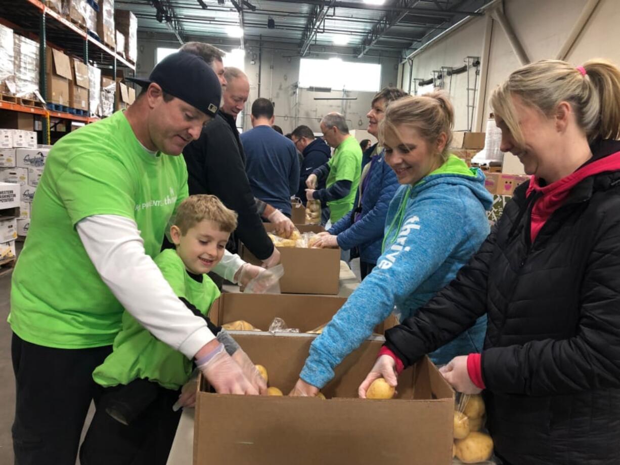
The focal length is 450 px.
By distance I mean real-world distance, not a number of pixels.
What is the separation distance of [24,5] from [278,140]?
3952mm

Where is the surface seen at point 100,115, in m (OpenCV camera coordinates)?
(-3.04, -1.71, 6.62)

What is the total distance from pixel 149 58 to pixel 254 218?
13.3m

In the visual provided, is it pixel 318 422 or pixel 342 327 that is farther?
pixel 342 327

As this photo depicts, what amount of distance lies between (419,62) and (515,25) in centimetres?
483

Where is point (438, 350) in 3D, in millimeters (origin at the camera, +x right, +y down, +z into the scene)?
(376, 344, 1328)

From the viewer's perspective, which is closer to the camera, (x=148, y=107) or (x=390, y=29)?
(x=148, y=107)

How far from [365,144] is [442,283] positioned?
5.69 metres

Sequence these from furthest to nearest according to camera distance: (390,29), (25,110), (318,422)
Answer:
1. (390,29)
2. (25,110)
3. (318,422)

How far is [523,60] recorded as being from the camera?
7875 millimetres

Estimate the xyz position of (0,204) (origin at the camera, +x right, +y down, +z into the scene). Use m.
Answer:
(-2.91, -0.26, 4.27)

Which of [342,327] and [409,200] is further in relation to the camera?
[409,200]

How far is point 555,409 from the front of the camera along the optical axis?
3.04ft

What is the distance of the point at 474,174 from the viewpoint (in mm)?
1339

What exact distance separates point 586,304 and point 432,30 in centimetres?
1271

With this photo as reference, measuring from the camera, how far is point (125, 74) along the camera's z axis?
9.29m

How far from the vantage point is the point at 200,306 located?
4.66 feet

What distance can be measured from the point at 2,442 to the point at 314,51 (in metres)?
13.3

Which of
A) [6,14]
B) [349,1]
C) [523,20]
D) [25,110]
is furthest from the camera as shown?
[349,1]

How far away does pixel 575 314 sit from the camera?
0.89 m

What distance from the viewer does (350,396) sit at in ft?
4.17

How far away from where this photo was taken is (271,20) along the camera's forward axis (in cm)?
1091

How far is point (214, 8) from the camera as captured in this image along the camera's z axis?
10602 millimetres
